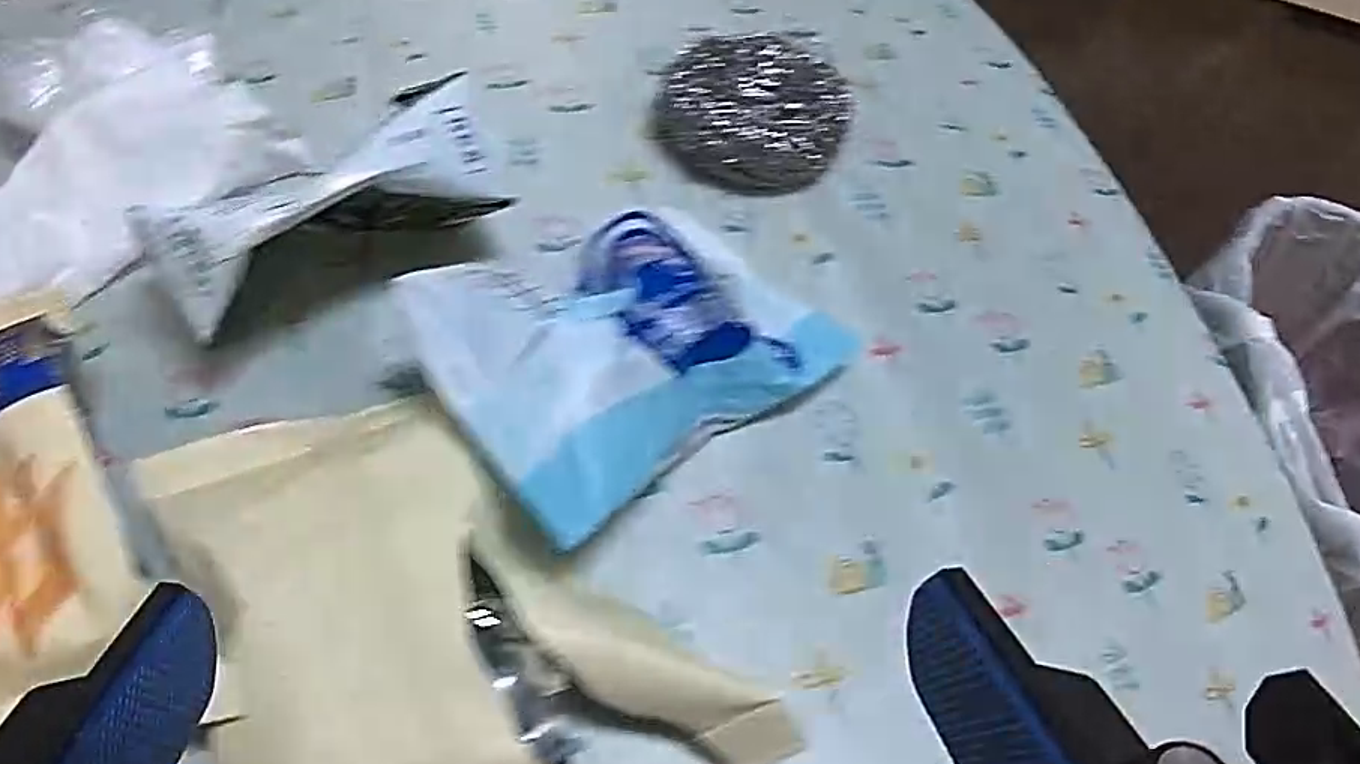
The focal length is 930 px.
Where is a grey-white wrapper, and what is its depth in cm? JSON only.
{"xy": [306, 201], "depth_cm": 24.5}
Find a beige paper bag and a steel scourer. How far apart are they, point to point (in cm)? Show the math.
Beige paper bag: at (371, 668), depth ≈ 19.3 cm
Steel scourer: at (754, 111), depth ≈ 32.8 cm
Gap in the image plane ≈ 19.2 cm
Depth gap = 32.8 - 19.3 = 13.5 cm
Distance = sqrt(gap in the image plane^2 + depth gap^2) = sqrt(19.2^2 + 13.5^2) = 23.5 cm
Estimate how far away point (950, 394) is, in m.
0.288
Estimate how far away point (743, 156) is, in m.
0.329
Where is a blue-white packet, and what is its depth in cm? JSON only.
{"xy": [628, 368], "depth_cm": 22.5}
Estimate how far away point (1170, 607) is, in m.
0.236
